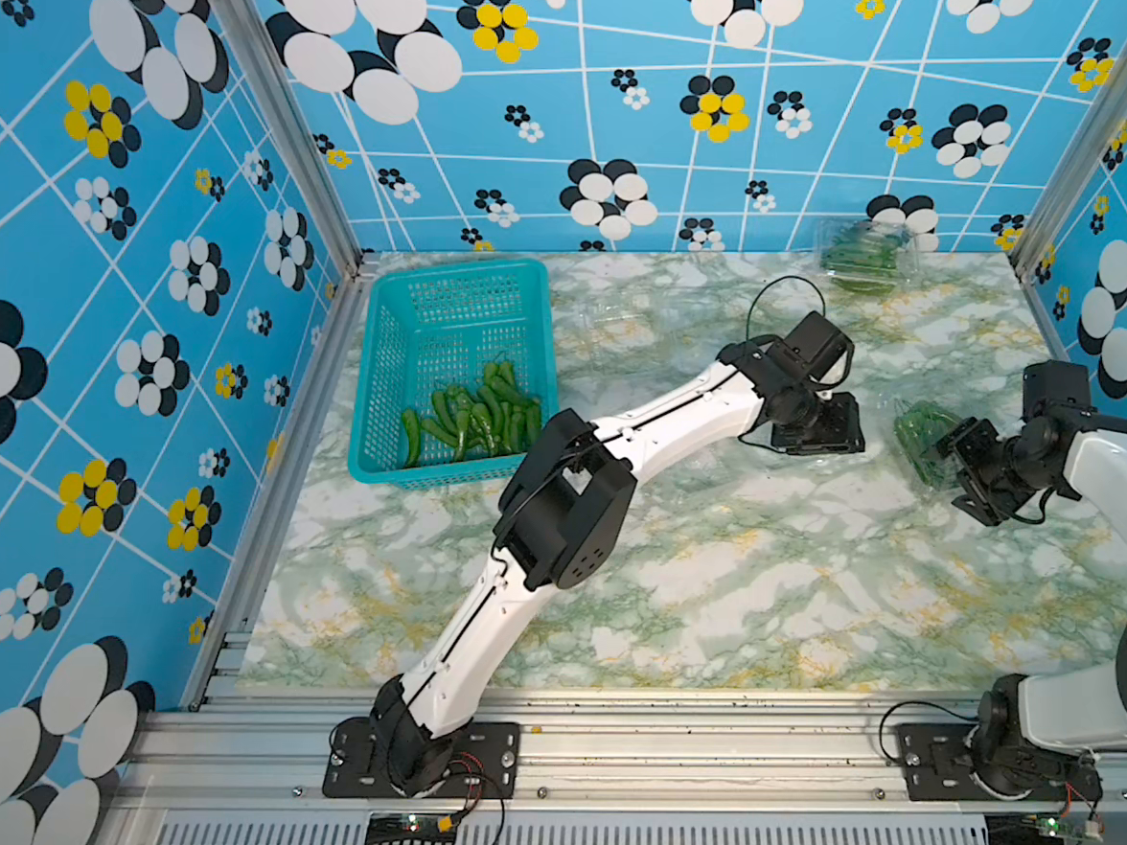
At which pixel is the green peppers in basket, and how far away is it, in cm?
(458, 418), 96.8 cm
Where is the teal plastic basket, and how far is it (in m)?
(451, 348), 1.112 m
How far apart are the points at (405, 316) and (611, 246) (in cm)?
37.5
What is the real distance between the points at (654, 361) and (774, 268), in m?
0.288
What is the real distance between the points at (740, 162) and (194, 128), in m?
0.753
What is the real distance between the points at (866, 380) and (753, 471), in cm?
24.1
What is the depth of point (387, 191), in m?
1.162
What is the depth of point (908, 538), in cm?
91.1
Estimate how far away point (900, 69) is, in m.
0.999
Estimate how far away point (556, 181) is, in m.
1.160
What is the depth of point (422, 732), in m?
0.636
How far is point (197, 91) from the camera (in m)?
0.861
